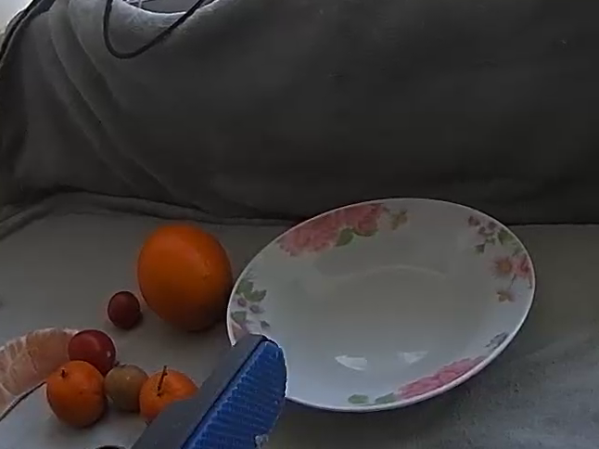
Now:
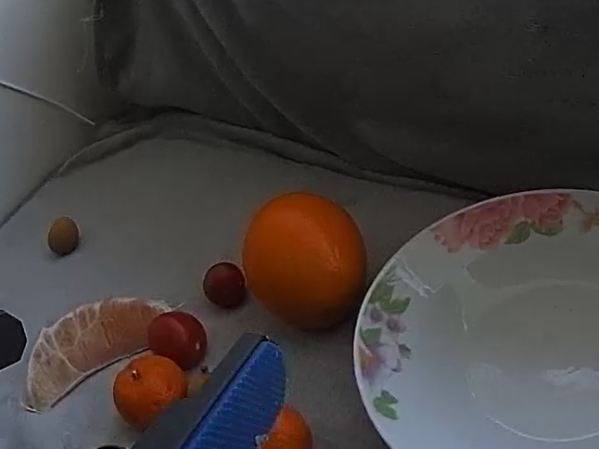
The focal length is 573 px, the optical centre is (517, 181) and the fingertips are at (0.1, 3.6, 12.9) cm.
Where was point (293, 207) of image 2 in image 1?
[171, 232]
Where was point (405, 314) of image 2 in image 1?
[264, 300]
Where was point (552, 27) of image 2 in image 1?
[346, 76]
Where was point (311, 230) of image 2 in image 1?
[186, 248]
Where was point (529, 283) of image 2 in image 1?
[358, 272]
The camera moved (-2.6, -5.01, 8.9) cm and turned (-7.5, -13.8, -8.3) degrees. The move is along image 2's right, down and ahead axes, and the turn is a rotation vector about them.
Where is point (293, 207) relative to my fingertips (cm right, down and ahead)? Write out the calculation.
Same point in image 1: (171, 232)
Lens distortion: noticeable, but triangulation still works here
Without the rotation = (171, 232) rotated by (7.5, 13.8, 8.3) degrees = (339, 119)
Parallax in y = 119 - 207 = -88 px
Pixels from centre = 119 - 181 = -62 px
Depth = (focal length × move down - pixels from centre × move ahead) / parallax = (573 × (-5.01) - (-62) × 8.9) / (-88) = (-2870.73 - (-551.8)) / (-88) = -2318.93 / (-88) = 26.4 cm
Right of the camera ≈ -10.9 cm
Down from the camera ≈ 1.3 cm
Offset = (right, down, depth) - fingertips = (-10.9, 1.3, 26.4) - (0.1, 3.6, 12.9) = (-11.0, -2.3, 13.5) cm
Between the fingers? no
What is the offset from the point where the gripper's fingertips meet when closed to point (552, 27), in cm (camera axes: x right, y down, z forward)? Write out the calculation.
Same point in image 1: (346, 76)
Lens distortion: too large to triangulate
Depth ≈ 26.7 cm
Right of the camera ≈ 1.7 cm
Down from the camera ≈ -7.4 cm
Offset = (right, down, depth) - fingertips = (1.7, -7.4, 26.7) - (0.1, 3.6, 12.9) = (1.6, -11.0, 13.8) cm
Between the fingers? no
